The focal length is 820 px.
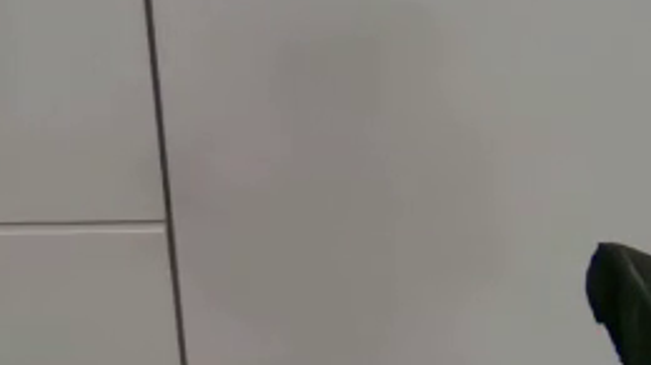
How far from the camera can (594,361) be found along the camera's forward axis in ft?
1.254

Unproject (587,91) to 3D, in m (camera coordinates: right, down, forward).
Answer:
(0.086, -0.029, 0.293)

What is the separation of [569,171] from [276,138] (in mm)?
108

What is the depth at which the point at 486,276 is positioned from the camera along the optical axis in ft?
1.120

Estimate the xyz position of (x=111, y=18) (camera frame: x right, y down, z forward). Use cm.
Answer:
(-6.7, -5.1, 25.8)

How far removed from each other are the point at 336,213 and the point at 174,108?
0.075 metres

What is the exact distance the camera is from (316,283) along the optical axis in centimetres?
33.5

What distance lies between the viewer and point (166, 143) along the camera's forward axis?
0.946 ft

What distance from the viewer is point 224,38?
26.7 cm

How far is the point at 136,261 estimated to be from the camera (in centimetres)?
31.8

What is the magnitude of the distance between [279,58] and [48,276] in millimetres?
131

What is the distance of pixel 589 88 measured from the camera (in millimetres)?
293

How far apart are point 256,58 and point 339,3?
0.103 feet

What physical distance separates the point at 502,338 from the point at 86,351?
18.3 centimetres

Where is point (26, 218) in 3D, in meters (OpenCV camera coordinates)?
(-0.113, 0.013, 0.301)

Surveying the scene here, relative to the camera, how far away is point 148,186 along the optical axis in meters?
0.298

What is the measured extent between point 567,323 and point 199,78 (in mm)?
196

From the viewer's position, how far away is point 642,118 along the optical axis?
303 mm
